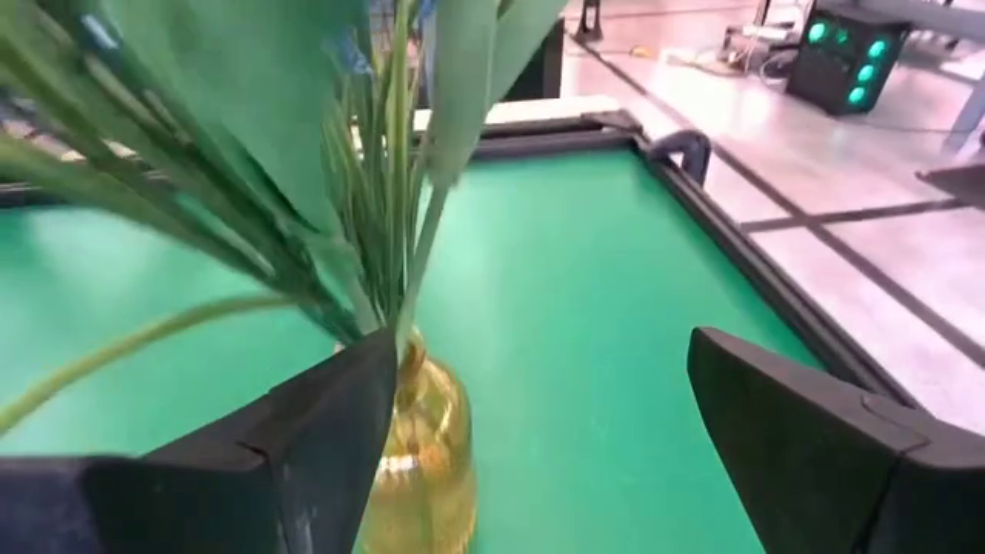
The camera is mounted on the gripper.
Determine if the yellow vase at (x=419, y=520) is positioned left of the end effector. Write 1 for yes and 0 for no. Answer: 1
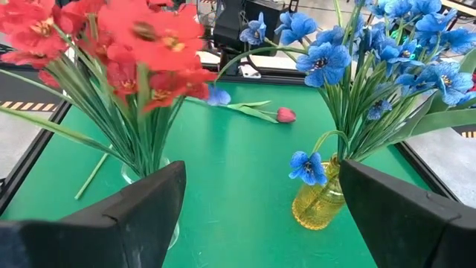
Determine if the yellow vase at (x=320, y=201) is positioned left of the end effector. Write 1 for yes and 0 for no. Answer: 0
